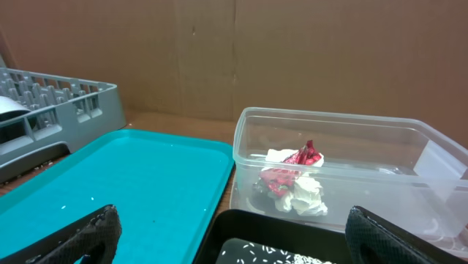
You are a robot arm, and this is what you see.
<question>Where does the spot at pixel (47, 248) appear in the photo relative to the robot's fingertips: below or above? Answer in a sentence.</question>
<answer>In the photo, the spot at pixel (47, 248) is below the robot's fingertips.</answer>
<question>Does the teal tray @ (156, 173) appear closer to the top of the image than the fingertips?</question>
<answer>Yes.</answer>
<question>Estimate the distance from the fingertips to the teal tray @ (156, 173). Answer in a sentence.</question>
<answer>I estimate 35.4 centimetres.</answer>
